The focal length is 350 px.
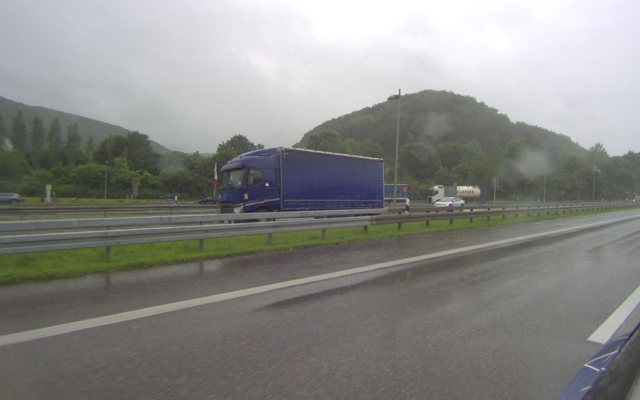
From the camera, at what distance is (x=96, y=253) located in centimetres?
712

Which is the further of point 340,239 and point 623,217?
point 623,217

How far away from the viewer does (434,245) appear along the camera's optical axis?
10.1 meters

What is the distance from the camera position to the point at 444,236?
12.3 meters

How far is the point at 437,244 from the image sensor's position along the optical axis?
408 inches

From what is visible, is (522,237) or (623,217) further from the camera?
(623,217)

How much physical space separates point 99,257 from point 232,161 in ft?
34.4

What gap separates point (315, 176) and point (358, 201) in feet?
11.9

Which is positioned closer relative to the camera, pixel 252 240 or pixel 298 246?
pixel 298 246

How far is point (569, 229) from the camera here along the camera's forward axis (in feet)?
50.9

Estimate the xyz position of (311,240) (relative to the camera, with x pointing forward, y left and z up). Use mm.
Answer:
(10002, 242, -1129)

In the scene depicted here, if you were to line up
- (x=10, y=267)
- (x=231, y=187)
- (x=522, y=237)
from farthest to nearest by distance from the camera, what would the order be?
(x=231, y=187), (x=522, y=237), (x=10, y=267)

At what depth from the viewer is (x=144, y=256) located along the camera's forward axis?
7.42 m

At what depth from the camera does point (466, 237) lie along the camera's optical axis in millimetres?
11967

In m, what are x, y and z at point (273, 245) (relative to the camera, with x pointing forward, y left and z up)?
(9.27, 1.24, -1.17)

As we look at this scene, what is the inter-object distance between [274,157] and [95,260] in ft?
36.7

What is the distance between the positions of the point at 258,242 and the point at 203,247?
5.31ft

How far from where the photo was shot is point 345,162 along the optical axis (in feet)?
67.0

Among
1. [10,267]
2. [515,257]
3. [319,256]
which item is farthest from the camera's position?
[319,256]

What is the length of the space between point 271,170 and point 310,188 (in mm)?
2506

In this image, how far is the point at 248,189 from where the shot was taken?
16.3 meters

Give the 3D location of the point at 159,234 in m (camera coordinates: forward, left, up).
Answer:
(7.55, 3.51, -0.73)

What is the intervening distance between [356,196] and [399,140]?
4.04 metres
